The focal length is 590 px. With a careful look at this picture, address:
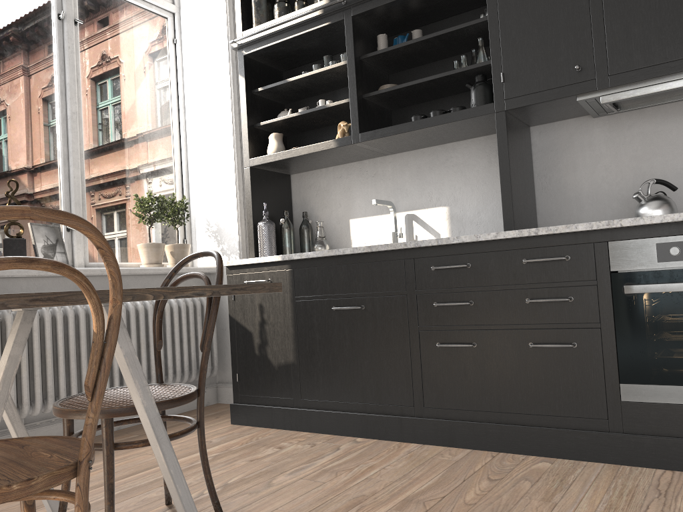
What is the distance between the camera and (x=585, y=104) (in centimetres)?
267

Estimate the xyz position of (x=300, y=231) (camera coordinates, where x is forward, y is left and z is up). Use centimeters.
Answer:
(376, 26, 19)

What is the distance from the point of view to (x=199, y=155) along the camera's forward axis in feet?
14.0

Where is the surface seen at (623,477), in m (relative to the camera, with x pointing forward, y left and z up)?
(2.15, -1.03, -0.79)

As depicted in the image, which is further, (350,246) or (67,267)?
(350,246)

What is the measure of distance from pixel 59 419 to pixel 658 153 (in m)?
3.33

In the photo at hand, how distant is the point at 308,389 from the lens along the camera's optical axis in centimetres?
314

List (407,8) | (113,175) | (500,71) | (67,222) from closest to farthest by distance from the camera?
1. (67,222)
2. (500,71)
3. (407,8)
4. (113,175)

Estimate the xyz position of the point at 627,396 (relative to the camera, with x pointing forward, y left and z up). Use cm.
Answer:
(229, -111, -52)

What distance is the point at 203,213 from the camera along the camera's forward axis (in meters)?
4.25

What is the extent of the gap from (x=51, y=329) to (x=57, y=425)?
22.0 inches

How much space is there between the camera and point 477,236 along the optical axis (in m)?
2.59

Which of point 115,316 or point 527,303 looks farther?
point 527,303

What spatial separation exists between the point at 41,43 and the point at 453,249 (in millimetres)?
2743

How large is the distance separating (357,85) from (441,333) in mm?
1437

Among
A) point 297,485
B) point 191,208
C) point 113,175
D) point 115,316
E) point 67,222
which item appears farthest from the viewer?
point 191,208

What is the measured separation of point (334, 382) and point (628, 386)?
138 centimetres

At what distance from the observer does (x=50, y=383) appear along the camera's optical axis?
9.78 ft

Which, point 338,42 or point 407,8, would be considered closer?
point 407,8

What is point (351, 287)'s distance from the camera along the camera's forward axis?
2991 mm

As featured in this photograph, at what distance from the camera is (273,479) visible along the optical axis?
2382mm

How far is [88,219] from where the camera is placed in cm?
369

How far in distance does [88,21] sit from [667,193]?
3.53 metres
